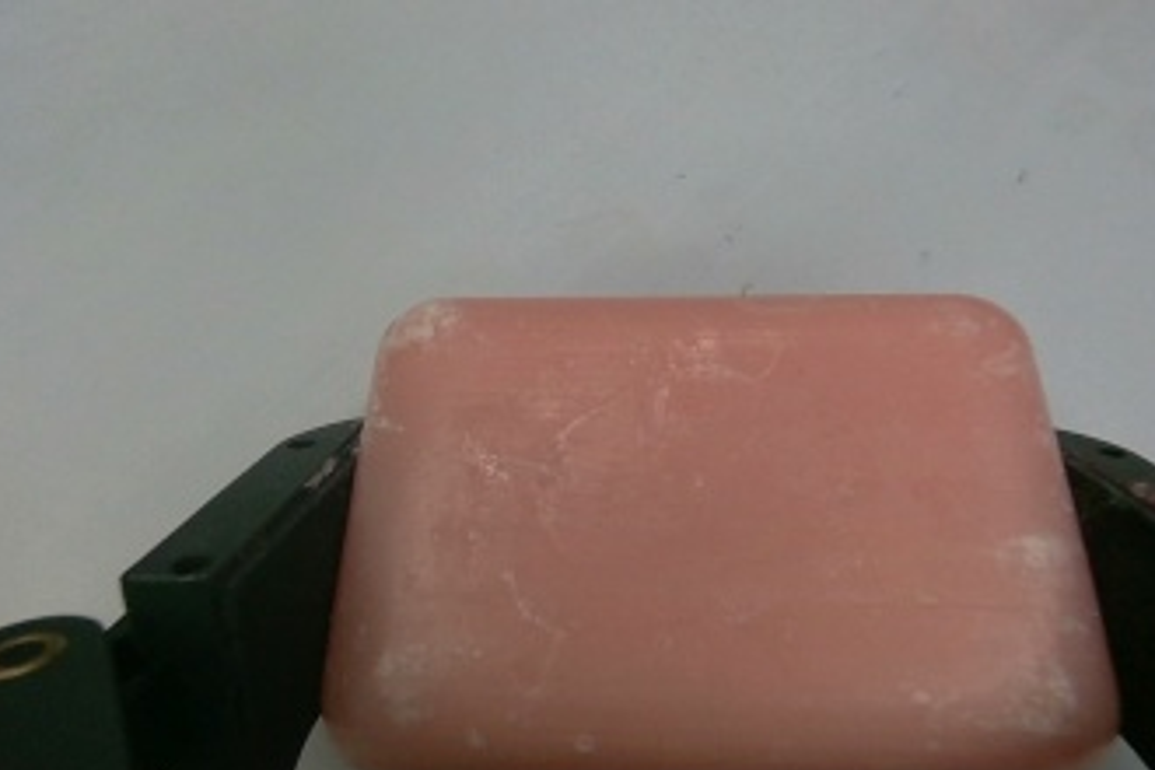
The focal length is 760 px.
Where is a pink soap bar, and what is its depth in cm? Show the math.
Position in the image: (715, 568)
Edge pixels: (348, 539), (1079, 539)
Size in the image = 1079 - 348 = 731 px
Actual size: about 7.2 cm
Depth = focal length * actual size / size in the image = 760 * 7.2 / 731 = 7.5 cm
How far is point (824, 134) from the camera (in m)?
0.13
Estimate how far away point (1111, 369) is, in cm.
11.3
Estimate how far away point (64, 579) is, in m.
0.10
